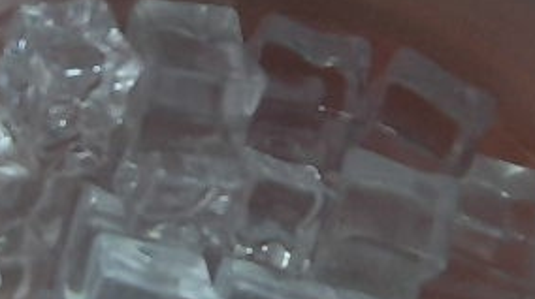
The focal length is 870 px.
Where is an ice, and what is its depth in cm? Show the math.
Pixel: (317, 70)
Opposite edges: (285, 158), (316, 29)
Apparent size = sqrt((316 - 285)^2 + (158 - 29)^2) = 133 px
Actual size ≈ 2.5 cm
Depth = focal length * actual size / apparent size = 870 * 2.5 / 133 = 16.4 cm
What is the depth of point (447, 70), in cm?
17.0
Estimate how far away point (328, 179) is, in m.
0.17
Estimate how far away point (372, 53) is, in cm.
17.1
